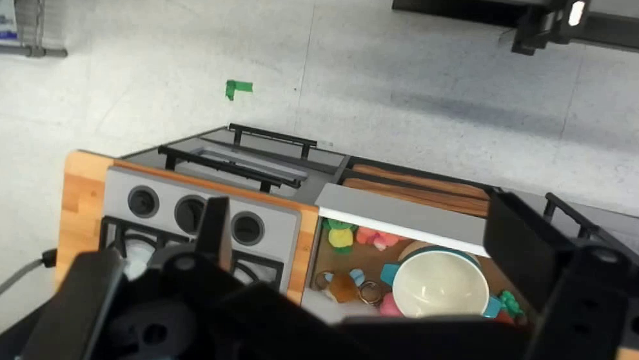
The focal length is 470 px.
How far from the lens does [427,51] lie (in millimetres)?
1155

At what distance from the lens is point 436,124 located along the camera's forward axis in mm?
1183

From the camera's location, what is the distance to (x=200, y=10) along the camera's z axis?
123.7cm

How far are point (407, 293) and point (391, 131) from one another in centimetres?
58.4

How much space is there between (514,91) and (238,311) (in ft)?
3.824

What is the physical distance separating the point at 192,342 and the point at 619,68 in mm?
1236

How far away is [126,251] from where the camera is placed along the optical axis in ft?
2.425

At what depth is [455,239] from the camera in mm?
659

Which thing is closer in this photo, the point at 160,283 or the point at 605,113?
the point at 160,283

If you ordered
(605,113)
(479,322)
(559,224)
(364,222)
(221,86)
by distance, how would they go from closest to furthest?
1. (479,322)
2. (364,222)
3. (559,224)
4. (605,113)
5. (221,86)

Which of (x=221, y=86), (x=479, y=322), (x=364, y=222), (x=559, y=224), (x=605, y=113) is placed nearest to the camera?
(x=479, y=322)

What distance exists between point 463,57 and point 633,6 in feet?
2.396

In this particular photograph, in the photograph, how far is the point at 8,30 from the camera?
1210 mm

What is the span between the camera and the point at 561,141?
113.7 cm

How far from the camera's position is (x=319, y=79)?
47.95 inches

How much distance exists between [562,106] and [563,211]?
0.376m

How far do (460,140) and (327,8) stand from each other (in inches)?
18.24

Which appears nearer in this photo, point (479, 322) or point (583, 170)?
point (479, 322)

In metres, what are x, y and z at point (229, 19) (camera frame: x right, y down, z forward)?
(-0.238, -0.426, 1.228)

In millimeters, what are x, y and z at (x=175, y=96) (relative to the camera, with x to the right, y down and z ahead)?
(-405, -236, 1299)

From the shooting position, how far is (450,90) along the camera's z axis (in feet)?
3.812

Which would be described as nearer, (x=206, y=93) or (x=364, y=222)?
(x=364, y=222)

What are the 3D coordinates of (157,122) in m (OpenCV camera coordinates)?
(-0.467, -0.164, 1.325)
